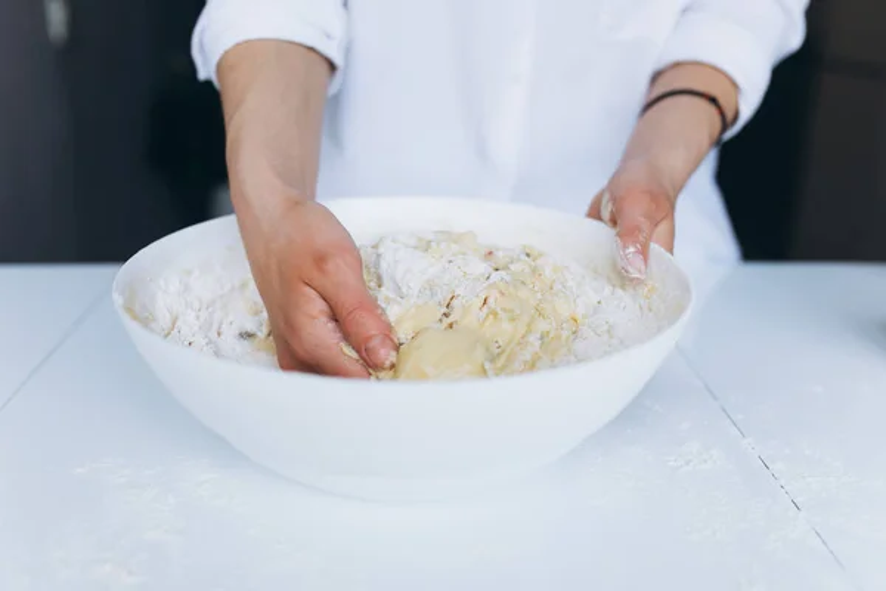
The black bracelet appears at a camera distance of 116.6 cm.
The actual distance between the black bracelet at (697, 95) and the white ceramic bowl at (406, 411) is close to 51.3 cm.
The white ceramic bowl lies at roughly 75.4 cm from the camera.
